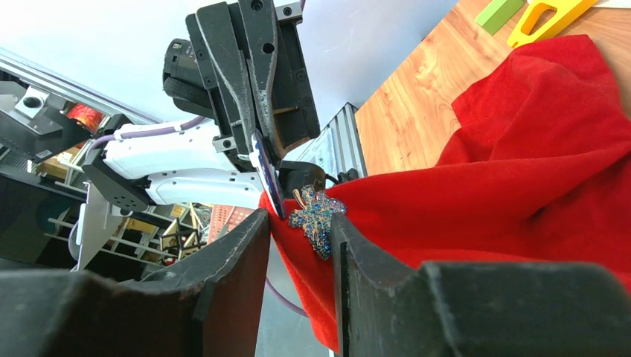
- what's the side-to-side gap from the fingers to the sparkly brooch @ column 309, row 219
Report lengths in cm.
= right: 0.5
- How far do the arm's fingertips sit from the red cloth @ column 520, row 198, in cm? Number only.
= 15.8
